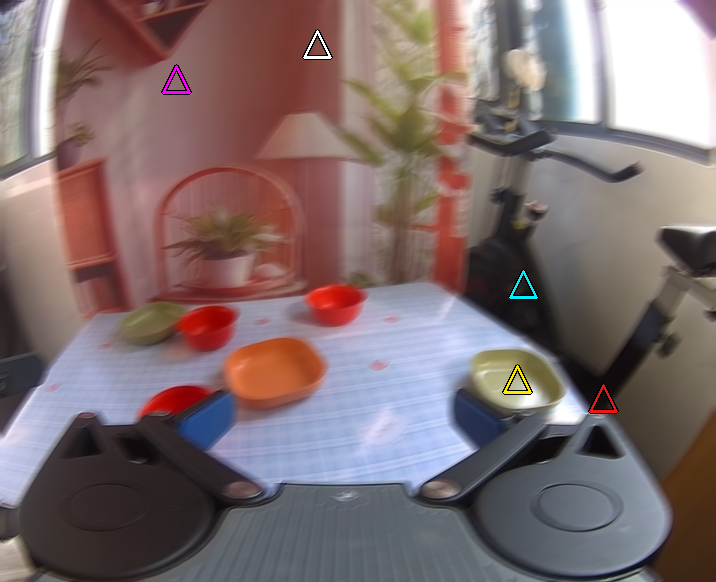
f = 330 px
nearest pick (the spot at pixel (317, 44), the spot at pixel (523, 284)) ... the spot at pixel (317, 44)
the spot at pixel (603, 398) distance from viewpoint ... 59.6 centimetres
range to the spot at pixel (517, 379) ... 49.1 centimetres
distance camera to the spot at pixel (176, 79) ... 62.5 centimetres
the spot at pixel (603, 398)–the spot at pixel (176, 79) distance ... 131.7 centimetres
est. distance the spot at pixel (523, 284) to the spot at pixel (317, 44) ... 87.1 centimetres
